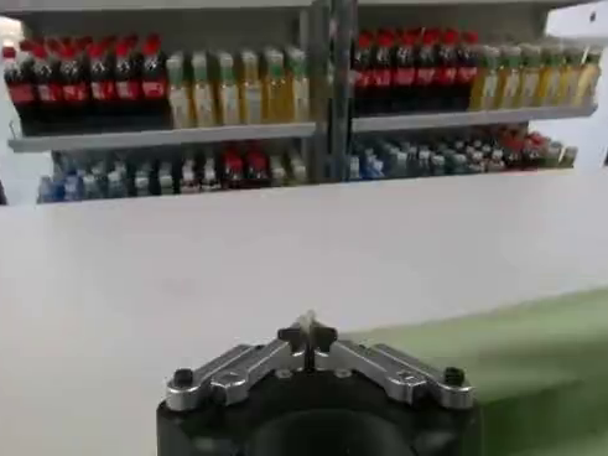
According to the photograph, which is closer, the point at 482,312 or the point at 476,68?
the point at 482,312

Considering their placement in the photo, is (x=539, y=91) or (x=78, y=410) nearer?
(x=78, y=410)

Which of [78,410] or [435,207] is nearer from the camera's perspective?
[78,410]

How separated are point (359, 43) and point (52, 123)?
0.926 metres

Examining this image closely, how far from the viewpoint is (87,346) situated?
301mm

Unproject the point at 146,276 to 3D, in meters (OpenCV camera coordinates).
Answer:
(-0.152, 0.047, 0.386)

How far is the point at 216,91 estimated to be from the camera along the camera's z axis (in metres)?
1.204

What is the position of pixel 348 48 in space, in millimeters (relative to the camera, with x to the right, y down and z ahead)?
(118, -478, 1106)

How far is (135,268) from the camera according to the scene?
1.309 feet

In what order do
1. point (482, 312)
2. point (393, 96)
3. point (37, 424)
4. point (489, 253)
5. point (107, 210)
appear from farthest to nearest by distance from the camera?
point (393, 96), point (107, 210), point (489, 253), point (482, 312), point (37, 424)

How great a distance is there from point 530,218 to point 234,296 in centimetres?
37.2

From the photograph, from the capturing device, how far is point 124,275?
38.8cm

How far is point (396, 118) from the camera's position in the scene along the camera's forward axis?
1.318 meters

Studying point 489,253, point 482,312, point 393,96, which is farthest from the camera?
point 393,96

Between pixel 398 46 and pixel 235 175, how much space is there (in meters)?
0.636

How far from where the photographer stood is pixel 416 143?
1.571m

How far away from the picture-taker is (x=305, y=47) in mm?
1242

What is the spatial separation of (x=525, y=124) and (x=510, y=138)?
0.251 meters

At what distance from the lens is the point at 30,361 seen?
286 mm

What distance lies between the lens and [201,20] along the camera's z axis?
134.6 cm

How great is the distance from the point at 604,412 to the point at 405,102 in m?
1.207

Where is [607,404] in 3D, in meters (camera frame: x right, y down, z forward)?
(0.187, 0.109, 0.260)

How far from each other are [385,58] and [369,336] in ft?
3.737
